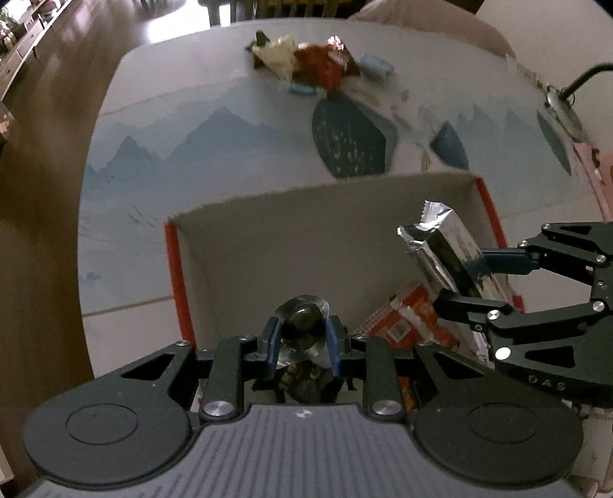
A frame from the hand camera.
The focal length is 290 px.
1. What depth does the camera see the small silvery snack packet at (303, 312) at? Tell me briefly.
145 millimetres.
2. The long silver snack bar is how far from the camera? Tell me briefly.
About 161 millimetres.
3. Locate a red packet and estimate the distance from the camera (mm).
(406, 318), 241 millimetres
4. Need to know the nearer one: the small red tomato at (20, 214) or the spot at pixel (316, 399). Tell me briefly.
No small red tomato in view, so I can't say.
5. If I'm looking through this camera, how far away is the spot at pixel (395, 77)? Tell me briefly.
Somewhere near 389 millimetres.
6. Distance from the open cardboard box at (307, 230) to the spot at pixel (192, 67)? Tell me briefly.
roughly 316 millimetres
